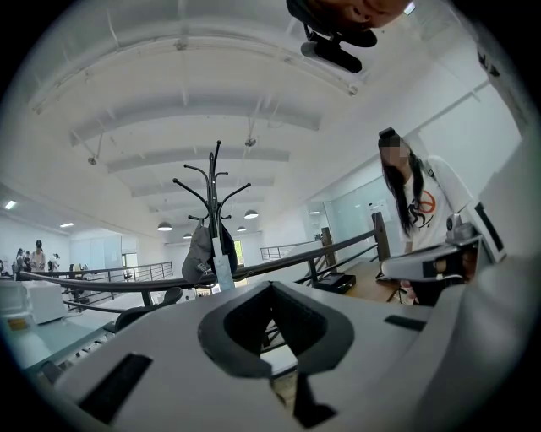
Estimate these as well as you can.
The dark railing at (323, 251) or the spot at (177, 130), which one's closer?

the dark railing at (323, 251)

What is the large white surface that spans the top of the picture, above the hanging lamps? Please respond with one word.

Ceiling

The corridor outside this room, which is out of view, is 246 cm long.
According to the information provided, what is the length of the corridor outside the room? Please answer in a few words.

246 cm

How far do you reckon the white ceiling at (212, 110) is from the dark railing at (323, 251)?

3.09 m

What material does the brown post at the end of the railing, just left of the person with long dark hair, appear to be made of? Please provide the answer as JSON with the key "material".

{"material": "wood"}

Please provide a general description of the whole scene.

The wide-angle photograph shows a spacious, bright indoor area with a white ceiling, hanging lamps and dark railings. A black stand with curved arms rises near the centre, and a person with long dark hair is on the right. Several other people are visible in the distance on the left, and a dark gripper occupies the foreground.

distance from camera to the white ceiling at (212, 110)?

1.98 m

